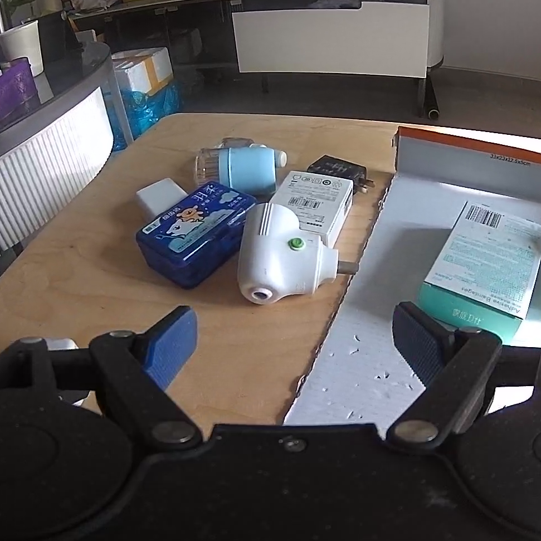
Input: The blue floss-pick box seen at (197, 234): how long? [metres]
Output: 0.10m.
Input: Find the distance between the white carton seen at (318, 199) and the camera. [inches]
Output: 13in.
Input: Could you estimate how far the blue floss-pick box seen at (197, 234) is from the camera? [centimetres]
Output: 30cm.
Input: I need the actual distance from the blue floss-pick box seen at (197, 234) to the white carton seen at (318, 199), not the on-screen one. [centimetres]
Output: 10cm.
